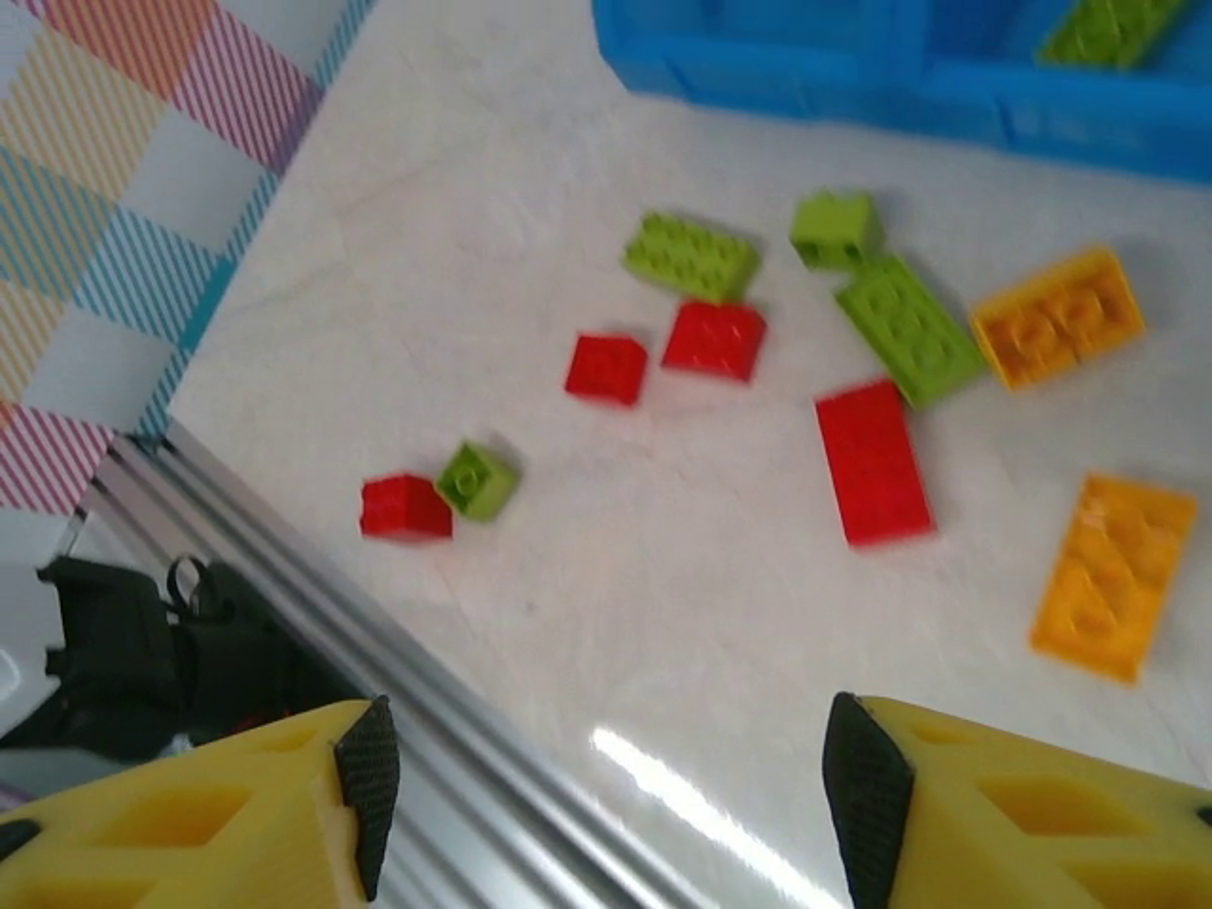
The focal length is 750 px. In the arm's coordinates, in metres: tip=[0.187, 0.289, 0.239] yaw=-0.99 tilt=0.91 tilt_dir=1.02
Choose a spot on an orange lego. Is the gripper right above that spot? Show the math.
Orange lego: pixel (1095, 623)
Going straight down, the gripper lands at: (897, 719)
Offset right in the picture: about 0.069 m
Offset up in the picture: about 0.029 m
Picture right, in the arm's axes = (cos(yaw), sin(yaw)) = (cos(-0.99), sin(-0.99)) = (0.549, -0.836)
Picture up, in the arm's axes = (-sin(yaw), cos(yaw)) = (0.836, 0.549)
Move = offset right * picture right + offset up * picture up = 0.069 * (0.549, -0.836) + 0.029 * (0.836, 0.549) = (0.062, -0.042) m
Target = tip + move = (0.187, 0.289) + (0.062, -0.042) = (0.249, 0.247) m
Length of the move = sqrt(0.062^2 + (-0.042)^2) = 0.075 m
Lined up (within 0.02 m)? 0.075 >= 0.02, so no
